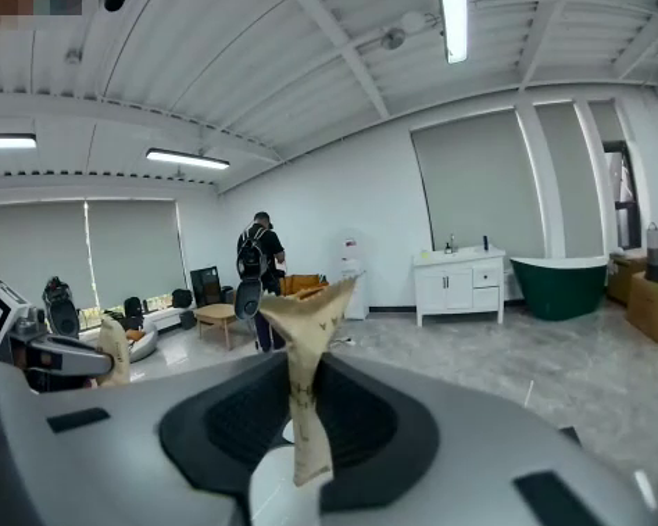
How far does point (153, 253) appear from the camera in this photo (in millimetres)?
3132

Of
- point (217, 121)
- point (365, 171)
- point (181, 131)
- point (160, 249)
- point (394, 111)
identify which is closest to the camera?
point (181, 131)

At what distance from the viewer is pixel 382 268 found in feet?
9.844

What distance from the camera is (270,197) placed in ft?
12.119

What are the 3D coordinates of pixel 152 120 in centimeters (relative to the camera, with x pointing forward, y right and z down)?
(144.2, -181.2, -149.4)

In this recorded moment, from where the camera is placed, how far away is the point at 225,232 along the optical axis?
171.44 inches

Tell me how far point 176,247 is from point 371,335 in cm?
387.3

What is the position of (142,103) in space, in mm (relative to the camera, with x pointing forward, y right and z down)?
(1260, -1822, -1595)

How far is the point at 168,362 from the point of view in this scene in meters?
2.041

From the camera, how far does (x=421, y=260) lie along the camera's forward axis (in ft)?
7.966

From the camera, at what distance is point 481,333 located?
190.2 cm

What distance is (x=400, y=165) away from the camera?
268.3 cm

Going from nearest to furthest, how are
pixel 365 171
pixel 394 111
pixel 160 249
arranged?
pixel 394 111 < pixel 365 171 < pixel 160 249

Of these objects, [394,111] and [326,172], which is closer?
[394,111]

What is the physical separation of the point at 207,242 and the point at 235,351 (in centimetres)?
276.8

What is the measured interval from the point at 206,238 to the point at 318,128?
10.455 feet

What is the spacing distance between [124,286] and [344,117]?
4577 mm

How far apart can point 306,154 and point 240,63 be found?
1999 mm

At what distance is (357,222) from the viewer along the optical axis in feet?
10.057

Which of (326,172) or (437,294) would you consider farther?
(326,172)

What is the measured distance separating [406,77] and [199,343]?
4350 millimetres

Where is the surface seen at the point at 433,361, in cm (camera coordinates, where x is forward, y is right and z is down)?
(169.4, 93.3, 86.7)

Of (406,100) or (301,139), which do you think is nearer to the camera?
(406,100)
